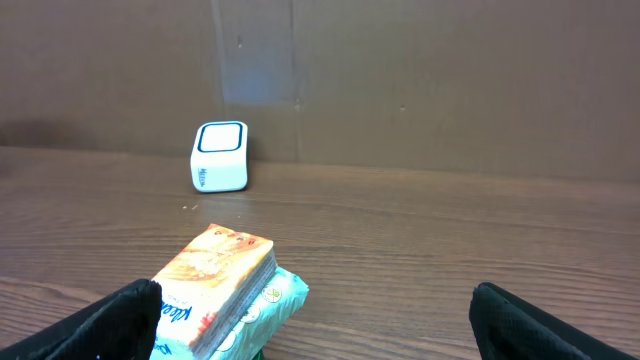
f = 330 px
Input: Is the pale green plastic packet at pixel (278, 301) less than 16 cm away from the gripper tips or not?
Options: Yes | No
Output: Yes
